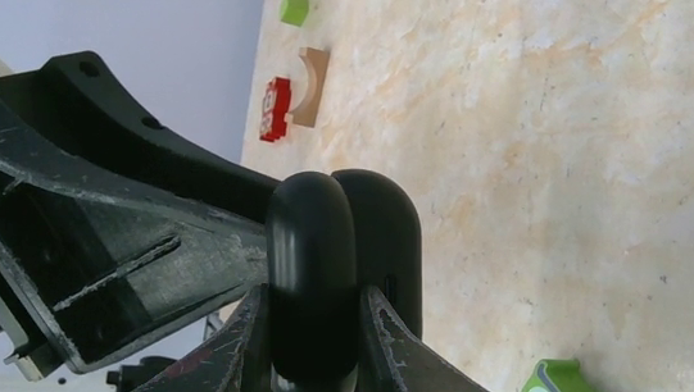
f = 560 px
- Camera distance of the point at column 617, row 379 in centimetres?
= 21.4
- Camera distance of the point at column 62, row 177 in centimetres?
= 15.8
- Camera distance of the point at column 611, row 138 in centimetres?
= 23.6
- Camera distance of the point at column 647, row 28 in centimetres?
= 22.8
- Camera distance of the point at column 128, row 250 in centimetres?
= 17.0
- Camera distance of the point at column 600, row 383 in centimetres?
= 22.0
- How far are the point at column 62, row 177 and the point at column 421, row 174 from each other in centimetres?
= 24.7
